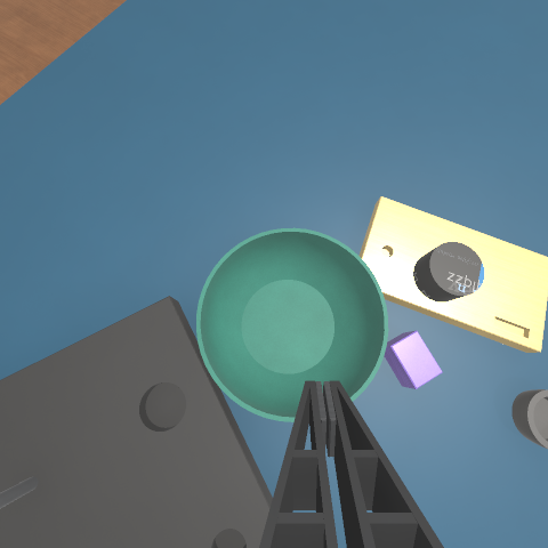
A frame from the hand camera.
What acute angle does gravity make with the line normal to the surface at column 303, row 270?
48°
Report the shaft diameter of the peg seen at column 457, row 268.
32 mm
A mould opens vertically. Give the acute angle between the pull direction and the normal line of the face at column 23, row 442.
0°
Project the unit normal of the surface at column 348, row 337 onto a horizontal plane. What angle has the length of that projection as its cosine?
39°
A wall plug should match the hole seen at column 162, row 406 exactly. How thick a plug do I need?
23 mm
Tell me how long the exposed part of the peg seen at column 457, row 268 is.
19 mm
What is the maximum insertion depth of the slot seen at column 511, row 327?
4 mm
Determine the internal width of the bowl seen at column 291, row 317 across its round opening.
88 mm
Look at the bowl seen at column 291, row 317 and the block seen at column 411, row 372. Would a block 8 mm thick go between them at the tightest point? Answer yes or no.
yes
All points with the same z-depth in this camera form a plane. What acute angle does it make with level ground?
16°
